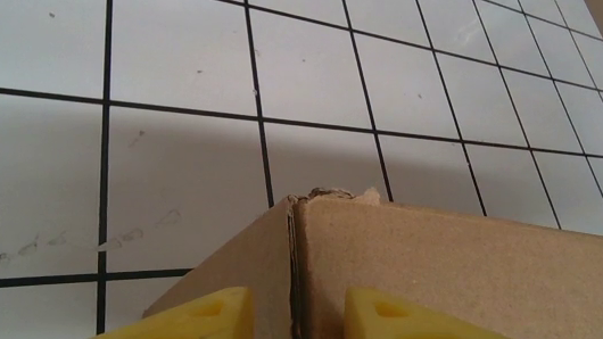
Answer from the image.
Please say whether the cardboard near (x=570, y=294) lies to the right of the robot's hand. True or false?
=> True.
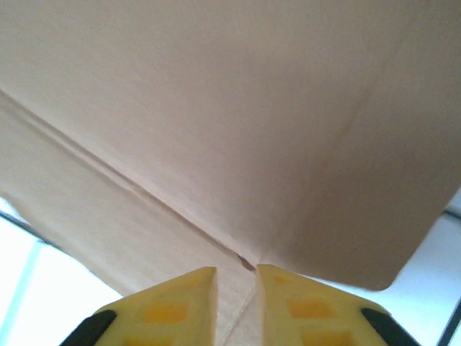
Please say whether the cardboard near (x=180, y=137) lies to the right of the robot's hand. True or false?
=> False.
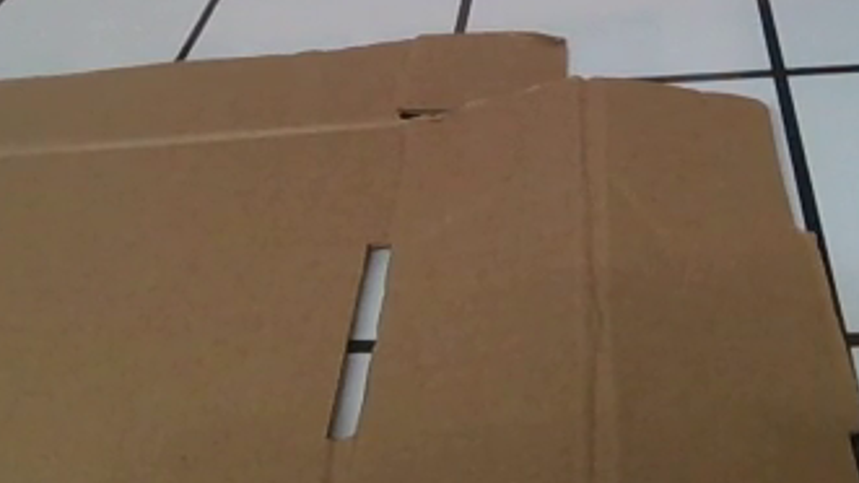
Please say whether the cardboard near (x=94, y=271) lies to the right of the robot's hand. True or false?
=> False.
